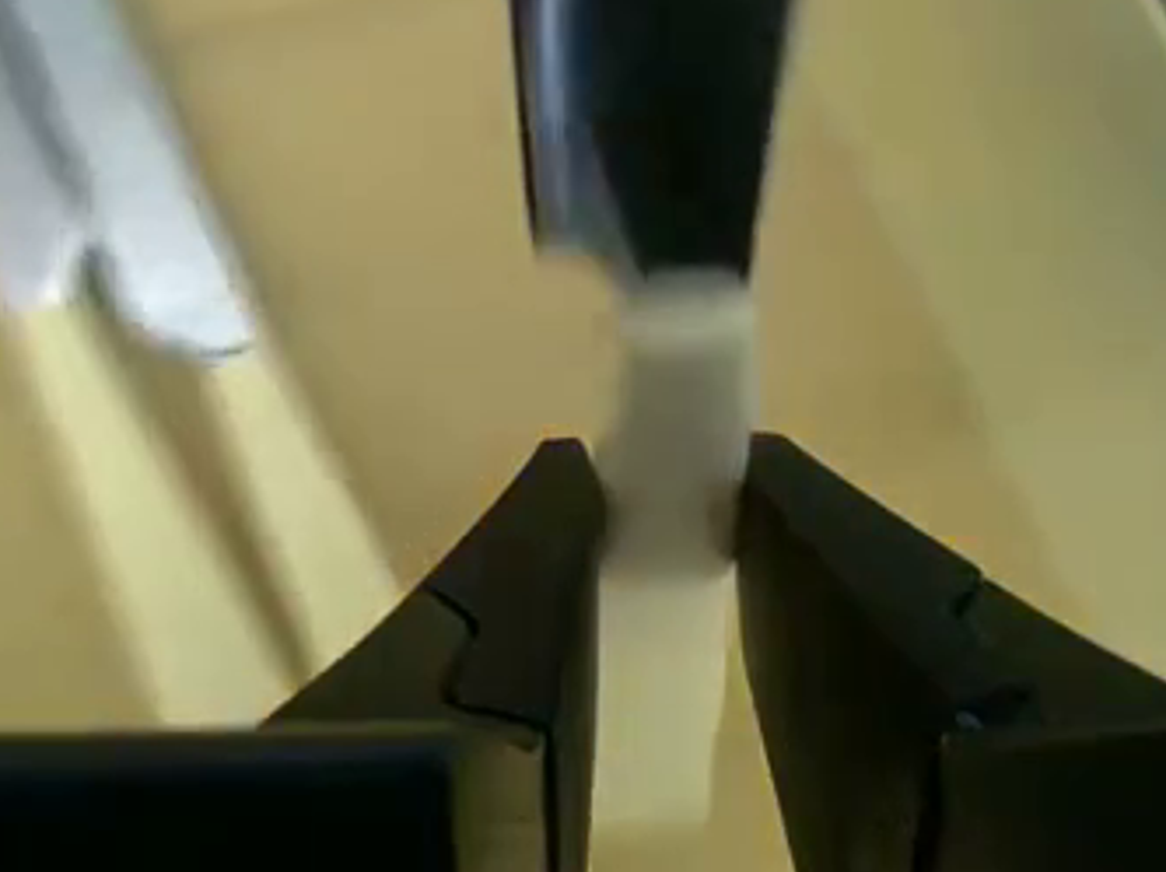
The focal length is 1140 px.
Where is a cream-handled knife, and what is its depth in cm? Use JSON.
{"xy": [173, 281], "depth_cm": 17.1}
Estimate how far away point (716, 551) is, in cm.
9.9
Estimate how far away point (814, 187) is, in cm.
18.3
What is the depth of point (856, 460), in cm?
17.9
